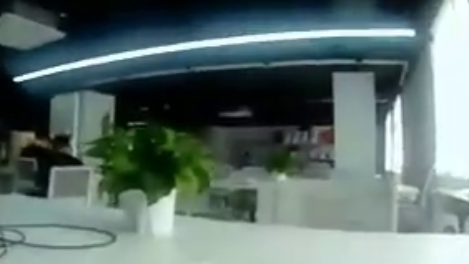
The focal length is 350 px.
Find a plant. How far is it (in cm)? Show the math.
Pixel: (155, 158)
Edge pixels: (101, 170), (210, 156)
Span in the image = sqrt((210 - 101)**2 + (170 - 156)**2) = 110 px
Real span ~ 30.5 cm
Distance = focal length * real span / span in the image = 350 * 30.5 / 110 = 97.0 cm
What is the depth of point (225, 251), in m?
0.834
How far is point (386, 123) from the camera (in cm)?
489.0
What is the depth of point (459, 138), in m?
2.568
